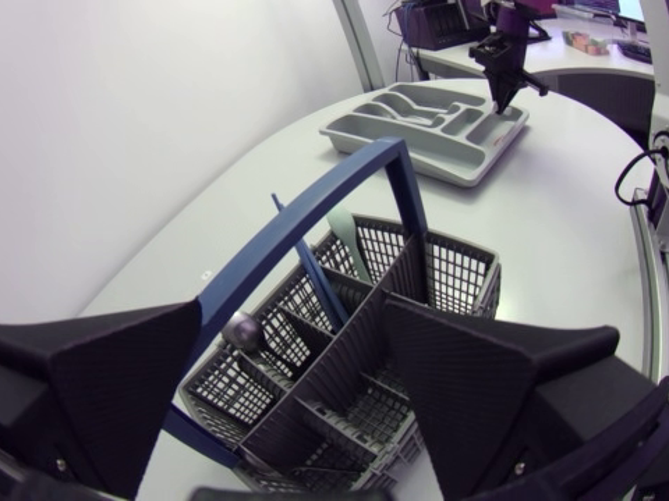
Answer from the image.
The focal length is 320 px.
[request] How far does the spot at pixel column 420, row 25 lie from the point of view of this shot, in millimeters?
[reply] approximately 1035 millimeters
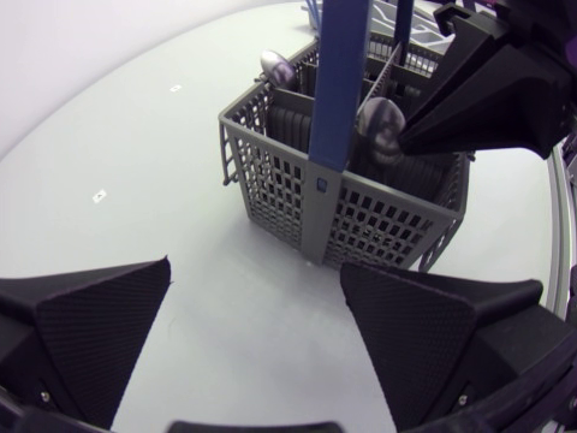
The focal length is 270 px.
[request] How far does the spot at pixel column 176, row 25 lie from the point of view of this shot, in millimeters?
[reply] approximately 554 millimeters
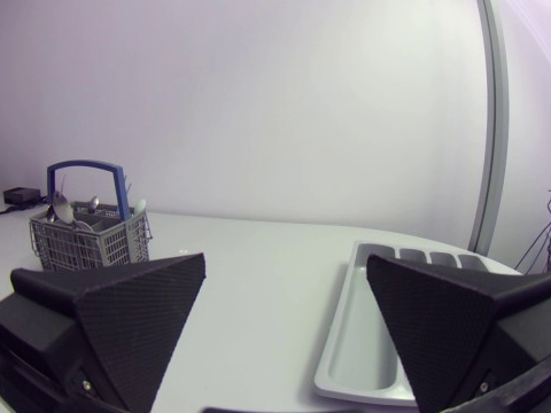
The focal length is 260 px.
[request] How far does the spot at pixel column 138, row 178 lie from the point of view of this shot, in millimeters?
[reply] approximately 820 millimeters
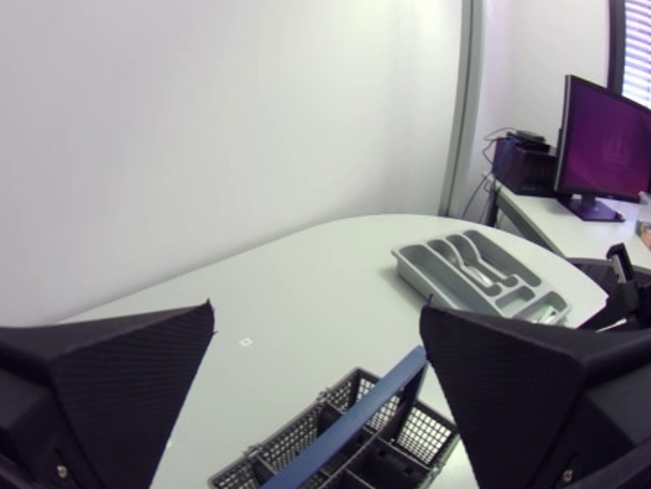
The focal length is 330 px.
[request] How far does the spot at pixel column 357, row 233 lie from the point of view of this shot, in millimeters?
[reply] approximately 904 millimeters
